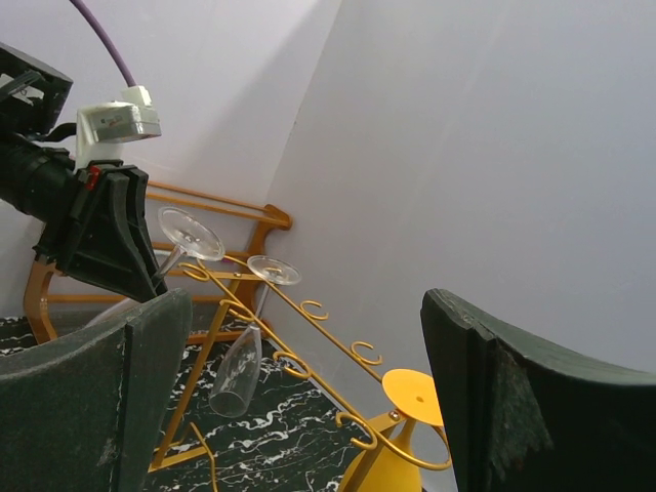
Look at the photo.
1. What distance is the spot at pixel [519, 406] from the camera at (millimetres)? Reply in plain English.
Along the camera's viewing axis, the spot at pixel [519, 406] is 80 millimetres out.
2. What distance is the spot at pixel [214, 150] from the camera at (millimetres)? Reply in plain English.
Along the camera's viewing axis, the spot at pixel [214, 150] is 896 millimetres out.
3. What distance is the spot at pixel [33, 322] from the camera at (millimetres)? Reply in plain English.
Along the camera's viewing axis, the spot at pixel [33, 322] is 702 millimetres out.
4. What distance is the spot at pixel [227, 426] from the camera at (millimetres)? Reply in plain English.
Along the camera's viewing axis, the spot at pixel [227, 426] is 685 millimetres out.
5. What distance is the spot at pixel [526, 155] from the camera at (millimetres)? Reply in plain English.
Along the camera's viewing axis, the spot at pixel [526, 155] is 703 millimetres out.
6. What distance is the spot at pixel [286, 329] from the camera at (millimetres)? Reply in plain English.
Along the camera's viewing axis, the spot at pixel [286, 329] is 1001 millimetres out.
